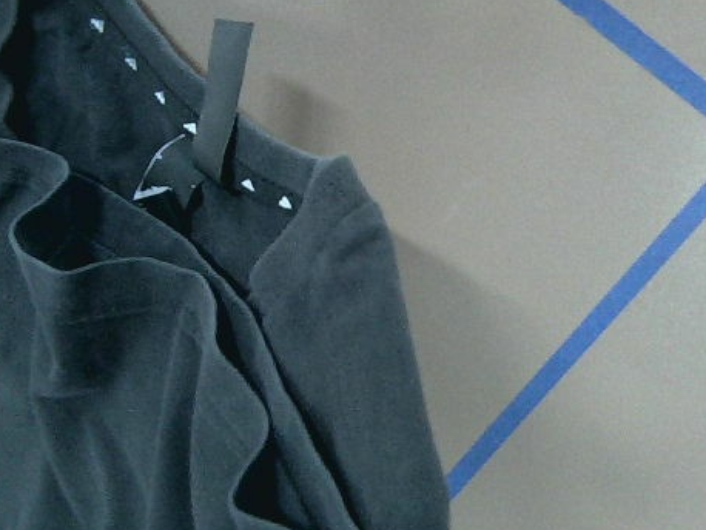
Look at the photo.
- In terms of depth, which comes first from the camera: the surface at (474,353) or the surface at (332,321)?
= surface at (332,321)
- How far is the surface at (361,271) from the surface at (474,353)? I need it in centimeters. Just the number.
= 12.8
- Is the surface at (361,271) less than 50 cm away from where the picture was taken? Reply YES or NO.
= YES
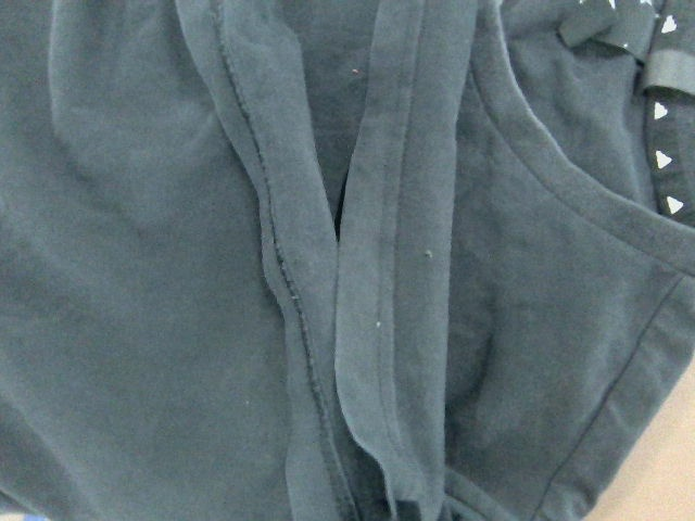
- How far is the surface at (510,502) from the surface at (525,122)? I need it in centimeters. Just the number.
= 14.3
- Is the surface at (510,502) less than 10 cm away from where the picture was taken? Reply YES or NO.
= NO
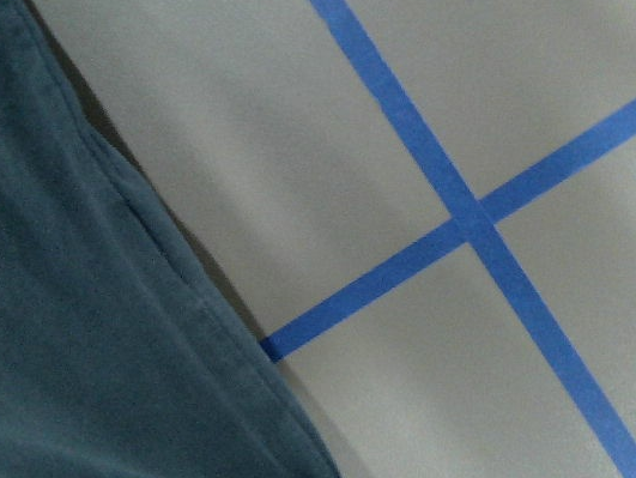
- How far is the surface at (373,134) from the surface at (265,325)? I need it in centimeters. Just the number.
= 8.0
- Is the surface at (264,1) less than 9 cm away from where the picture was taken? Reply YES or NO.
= NO
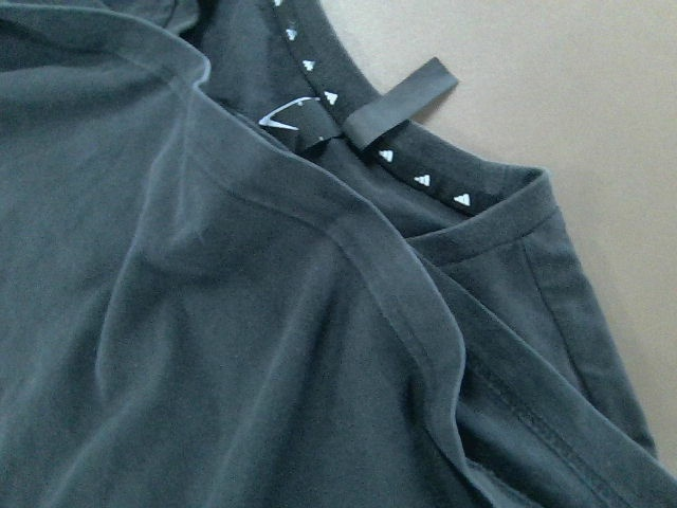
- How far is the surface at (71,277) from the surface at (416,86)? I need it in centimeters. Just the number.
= 17.7
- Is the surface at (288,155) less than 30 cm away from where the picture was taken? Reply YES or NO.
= YES
